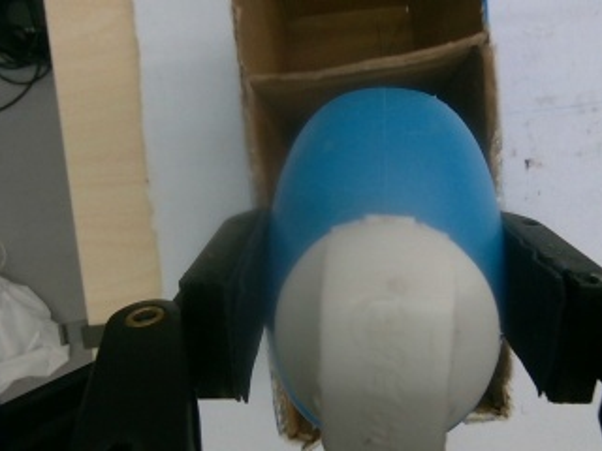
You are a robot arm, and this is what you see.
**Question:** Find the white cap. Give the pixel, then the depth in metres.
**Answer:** x=390, y=329, 0.058 m

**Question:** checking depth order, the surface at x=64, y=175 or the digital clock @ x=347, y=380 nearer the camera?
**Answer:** not in the image

